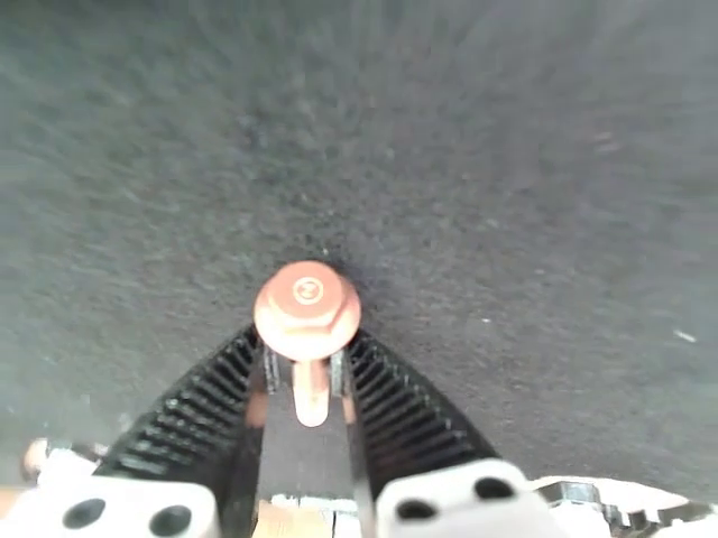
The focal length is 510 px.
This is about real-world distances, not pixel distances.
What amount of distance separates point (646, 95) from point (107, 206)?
0.342ft

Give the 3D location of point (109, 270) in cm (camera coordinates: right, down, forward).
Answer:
(-6.1, 0.2, 13.0)

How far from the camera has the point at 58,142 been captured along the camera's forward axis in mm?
104

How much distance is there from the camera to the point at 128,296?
5.36 inches

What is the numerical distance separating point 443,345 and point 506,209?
0.04 metres

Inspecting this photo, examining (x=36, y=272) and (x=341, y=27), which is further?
(x=36, y=272)

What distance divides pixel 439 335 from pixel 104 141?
8.2cm

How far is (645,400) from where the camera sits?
12.0 centimetres

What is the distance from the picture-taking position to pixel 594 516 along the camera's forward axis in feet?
0.55

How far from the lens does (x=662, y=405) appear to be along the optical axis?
119 millimetres

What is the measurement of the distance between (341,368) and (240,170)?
48mm

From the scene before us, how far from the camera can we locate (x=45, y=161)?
0.356 ft

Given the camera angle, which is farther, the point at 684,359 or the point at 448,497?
the point at 684,359

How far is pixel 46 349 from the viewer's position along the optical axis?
0.543 feet

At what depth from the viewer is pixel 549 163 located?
0.264 ft

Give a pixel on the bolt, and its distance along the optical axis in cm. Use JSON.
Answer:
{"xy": [305, 306], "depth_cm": 10.3}

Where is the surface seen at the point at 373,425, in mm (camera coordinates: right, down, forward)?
(4, 29, 92)

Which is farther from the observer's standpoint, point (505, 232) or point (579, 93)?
point (505, 232)
